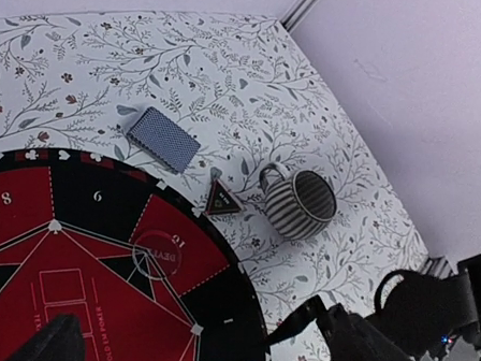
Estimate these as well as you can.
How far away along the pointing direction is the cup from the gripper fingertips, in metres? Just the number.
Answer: 0.371
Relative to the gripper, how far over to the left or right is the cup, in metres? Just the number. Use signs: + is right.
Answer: +0.135
